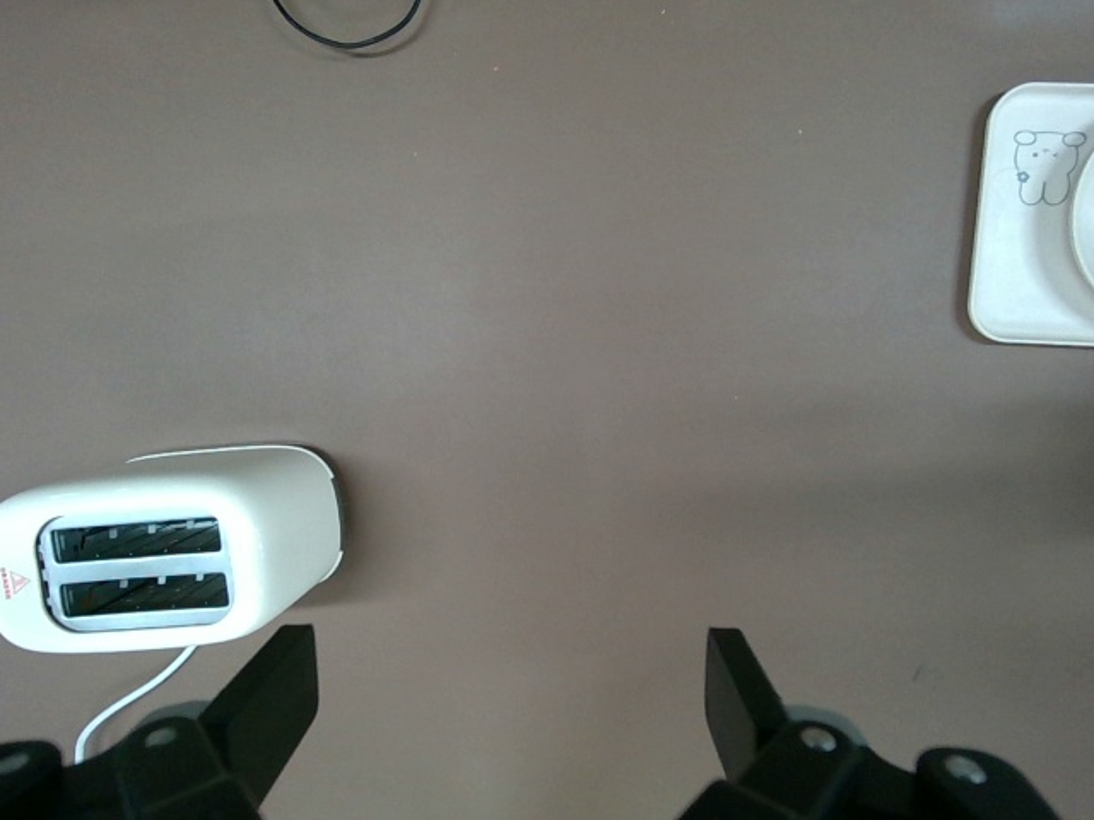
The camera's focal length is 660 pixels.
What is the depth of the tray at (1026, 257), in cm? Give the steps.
Actual size ≈ 22.4 cm
Opposite edges: (1030, 82), (1030, 344)
Size in pixels = 344 - 82 = 262 px
Distance = focal length × actual size / size in pixels = 660 × 22.4 / 262 = 56.4 cm
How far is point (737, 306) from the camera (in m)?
0.597
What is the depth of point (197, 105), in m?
0.600
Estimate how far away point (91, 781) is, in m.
0.101
